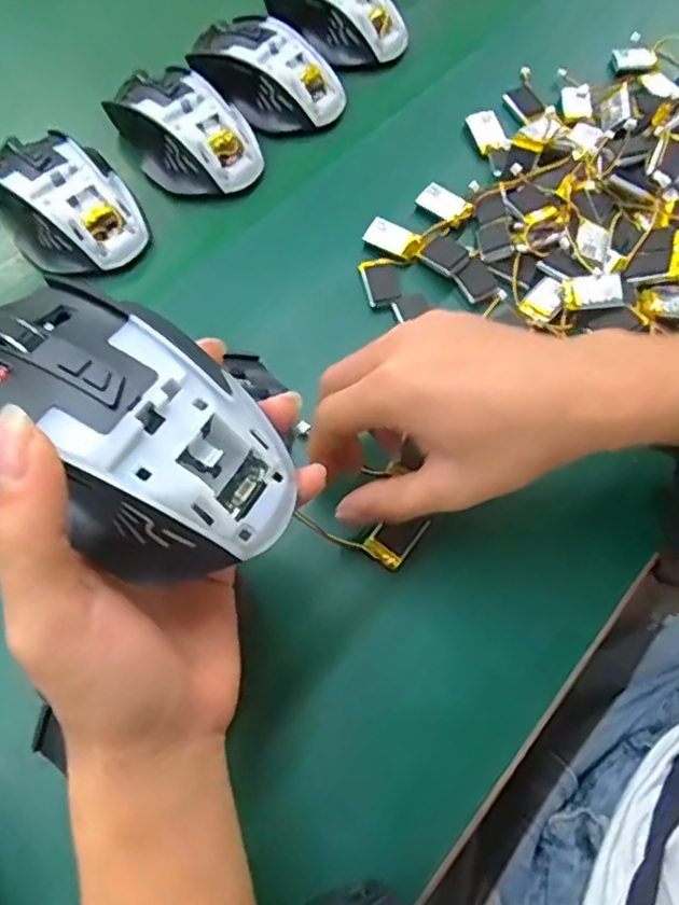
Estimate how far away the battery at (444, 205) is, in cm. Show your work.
Opposite edges: (421, 191), (467, 219)
True span: about 3.4 cm
Span in pixels = sqrt((467 - 421)^2 + (219 - 191)^2) = 54 px
Focal length: about 640 px
Distance from the camera = focal length * true span / span in pixels = 640 * 3.4 / 54 = 40.3 cm
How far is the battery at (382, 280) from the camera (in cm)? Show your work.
Opposite edges: (379, 258), (379, 309)
True span: about 3.0 cm
Span in pixels = 309 - 258 = 51 px
Distance from the camera = focal length * true span / span in pixels = 640 * 3.0 / 51 = 37.6 cm
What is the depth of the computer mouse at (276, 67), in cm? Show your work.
Opposite edges: (216, 22), (326, 127)
True span: about 10.5 cm
Span in pixels = sqrt((326 - 216)^2 + (127 - 22)^2) = 152 px
Distance from the camera = focal length * true span / span in pixels = 640 * 10.5 / 152 = 44.2 cm
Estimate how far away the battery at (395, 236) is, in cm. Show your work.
Opposite edges: (368, 226), (419, 249)
True span: about 3.4 cm
Span in pixels = sqrt((419 - 368)^2 + (249 - 226)^2) = 56 px
Distance from the camera = focal length * true span / span in pixels = 640 * 3.4 / 56 = 38.9 cm
